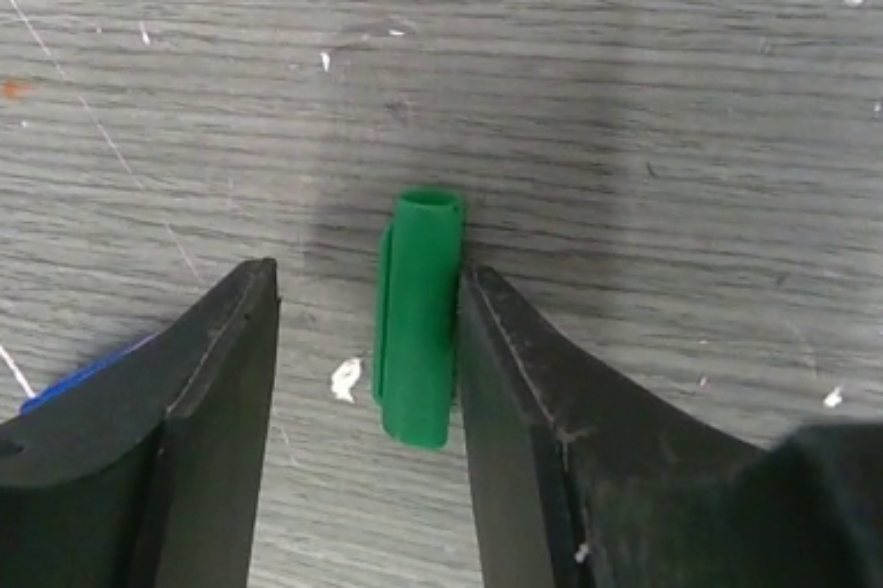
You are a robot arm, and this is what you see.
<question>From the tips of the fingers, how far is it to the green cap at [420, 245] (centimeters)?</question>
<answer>around 1.3 cm</answer>
